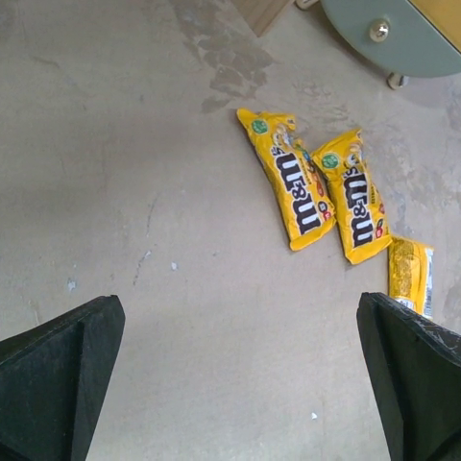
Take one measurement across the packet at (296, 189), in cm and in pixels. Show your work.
Physical span ≈ 12.3 cm
Edges: (265, 112), (317, 239)
Span in the image = √((317 − 265)² + (239 − 112)²) = 137 px
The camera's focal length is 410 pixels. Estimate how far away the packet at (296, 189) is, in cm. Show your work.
Depth = focal length × physical span ÷ span in the image = 410 × 12.3 ÷ 137 = 36.8 cm
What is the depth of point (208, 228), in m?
0.327
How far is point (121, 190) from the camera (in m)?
0.296
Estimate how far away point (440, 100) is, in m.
0.582
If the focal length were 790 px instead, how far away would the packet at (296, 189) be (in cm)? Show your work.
Depth = focal length × physical span ÷ span in the image = 790 × 12.3 ÷ 137 = 70.9 cm
